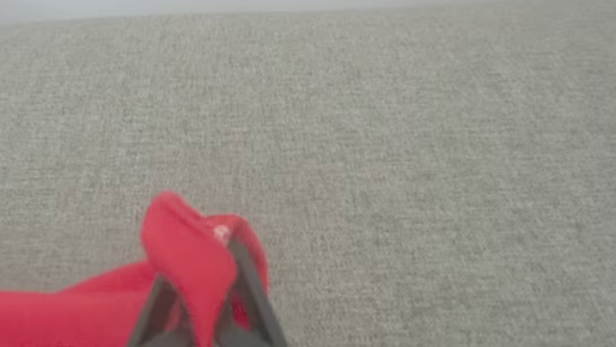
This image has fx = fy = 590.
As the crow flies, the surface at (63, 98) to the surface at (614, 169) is 17 cm.
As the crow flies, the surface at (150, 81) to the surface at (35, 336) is 11 cm.
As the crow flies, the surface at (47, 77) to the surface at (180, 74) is 5 cm.
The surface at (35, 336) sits 12 cm from the camera.
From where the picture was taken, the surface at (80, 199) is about 16 cm away.
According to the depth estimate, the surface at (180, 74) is 21 cm from the camera.
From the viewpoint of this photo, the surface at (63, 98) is 19 cm away.
